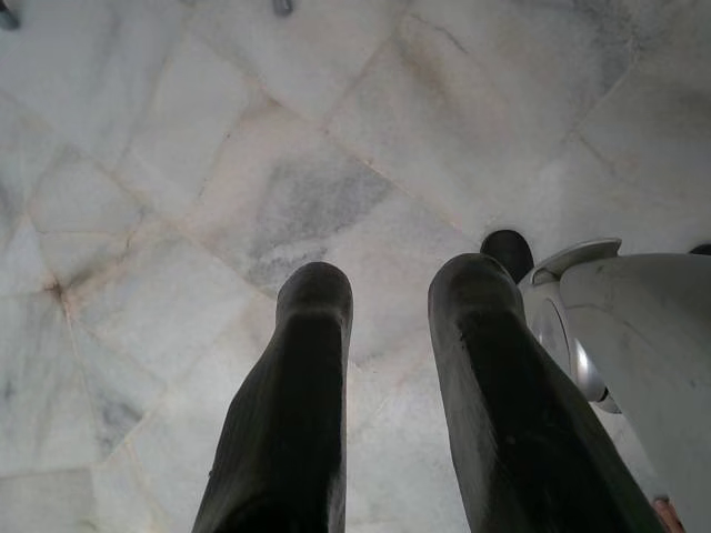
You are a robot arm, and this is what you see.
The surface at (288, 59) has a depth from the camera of 60.2 cm.
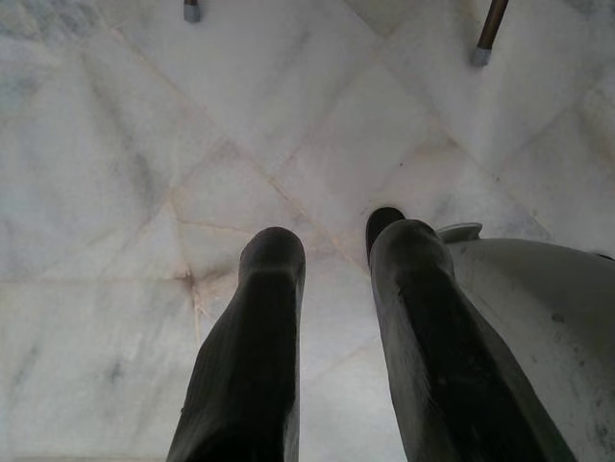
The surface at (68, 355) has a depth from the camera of 63.3 cm.
